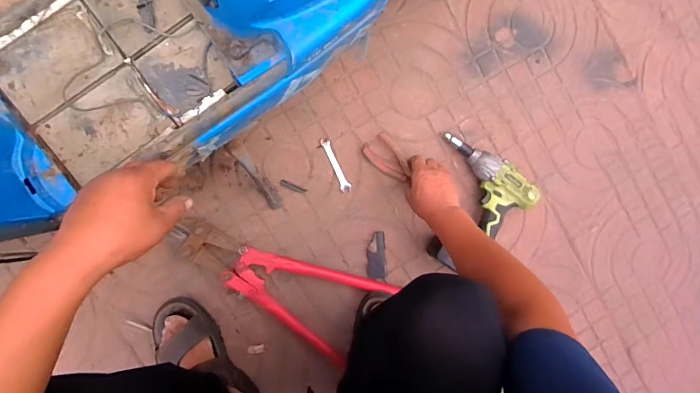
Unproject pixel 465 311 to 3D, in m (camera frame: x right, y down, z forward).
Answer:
(0.129, 0.128, 0.429)

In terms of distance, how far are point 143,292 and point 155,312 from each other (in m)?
0.047

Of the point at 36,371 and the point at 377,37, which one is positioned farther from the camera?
the point at 377,37

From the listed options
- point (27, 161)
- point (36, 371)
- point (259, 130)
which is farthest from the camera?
point (259, 130)

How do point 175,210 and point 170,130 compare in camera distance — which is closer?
point 175,210

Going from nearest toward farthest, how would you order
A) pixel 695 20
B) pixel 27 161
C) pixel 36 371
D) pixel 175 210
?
1. pixel 36 371
2. pixel 175 210
3. pixel 27 161
4. pixel 695 20

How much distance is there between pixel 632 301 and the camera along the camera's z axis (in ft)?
3.041

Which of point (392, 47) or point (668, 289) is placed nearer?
point (392, 47)

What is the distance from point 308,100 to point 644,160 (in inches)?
30.73

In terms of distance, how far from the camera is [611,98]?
2.835 feet

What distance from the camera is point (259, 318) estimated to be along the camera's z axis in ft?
2.627

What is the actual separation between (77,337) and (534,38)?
1.094m

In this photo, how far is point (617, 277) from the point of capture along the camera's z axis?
91.3 cm

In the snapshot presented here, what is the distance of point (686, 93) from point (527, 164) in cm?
43.2

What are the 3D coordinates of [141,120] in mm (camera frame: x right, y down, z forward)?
(-278, -102, 514)

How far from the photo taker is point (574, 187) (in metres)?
0.865

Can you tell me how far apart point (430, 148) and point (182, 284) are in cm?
57.2

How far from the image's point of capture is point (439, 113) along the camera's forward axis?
81.2cm

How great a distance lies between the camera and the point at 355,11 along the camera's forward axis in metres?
0.515

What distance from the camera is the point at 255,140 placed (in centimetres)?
76.1

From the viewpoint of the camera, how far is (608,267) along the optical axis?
0.908m

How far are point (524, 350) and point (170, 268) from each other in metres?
0.648

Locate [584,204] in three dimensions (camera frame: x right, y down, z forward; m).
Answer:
(0.535, 0.019, 0.879)
